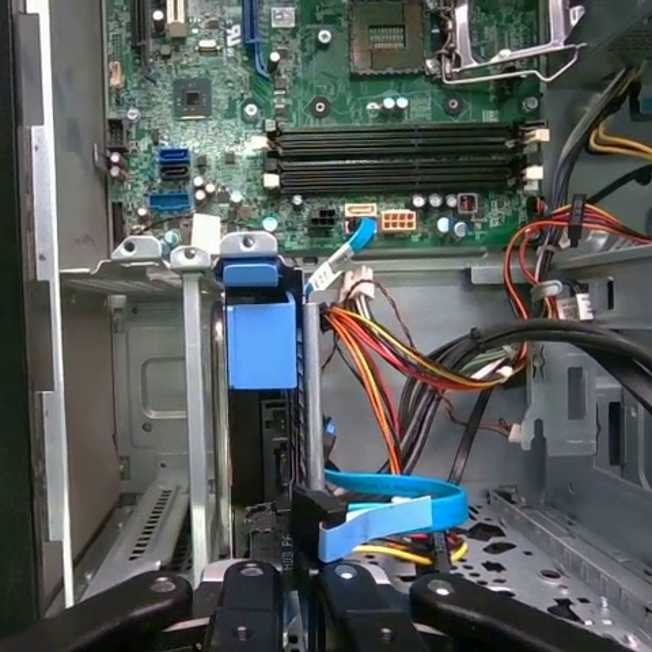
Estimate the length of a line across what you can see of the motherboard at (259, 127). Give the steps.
Physical size: about 23.5 cm
Opposite edges: (107, 127), (530, 127)
Apparent size = 530 - 107 = 423 px
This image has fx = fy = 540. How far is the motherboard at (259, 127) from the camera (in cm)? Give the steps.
Depth = focal length * physical size / apparent size = 540 * 23.5 / 423 = 30.0 cm
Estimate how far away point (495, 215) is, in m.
0.31
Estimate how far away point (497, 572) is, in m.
0.24
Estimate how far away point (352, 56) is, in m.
0.31
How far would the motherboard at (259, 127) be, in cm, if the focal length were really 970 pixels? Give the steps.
Depth = focal length * physical size / apparent size = 970 * 23.5 / 423 = 53.9 cm
